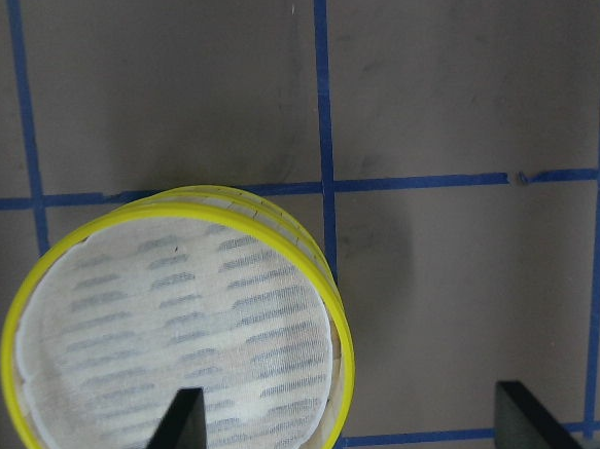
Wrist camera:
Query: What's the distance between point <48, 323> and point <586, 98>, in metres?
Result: It's about 0.449 metres.
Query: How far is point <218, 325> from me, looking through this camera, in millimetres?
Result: Approximately 334 millimetres.
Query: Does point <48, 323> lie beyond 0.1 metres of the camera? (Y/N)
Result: Y
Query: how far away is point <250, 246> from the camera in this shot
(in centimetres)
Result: Close to 32.4 centimetres.
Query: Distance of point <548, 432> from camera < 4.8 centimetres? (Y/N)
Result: N
